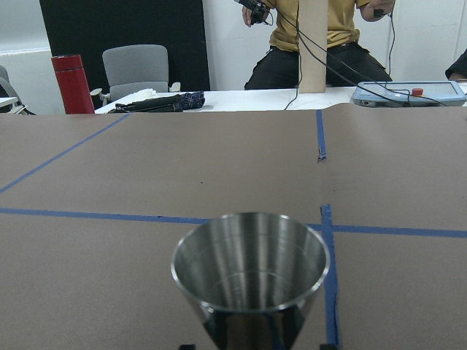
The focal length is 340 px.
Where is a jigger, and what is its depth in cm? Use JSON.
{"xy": [250, 270], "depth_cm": 13.4}
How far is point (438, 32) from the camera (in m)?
2.18
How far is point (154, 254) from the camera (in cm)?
29.6
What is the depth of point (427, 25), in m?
2.17
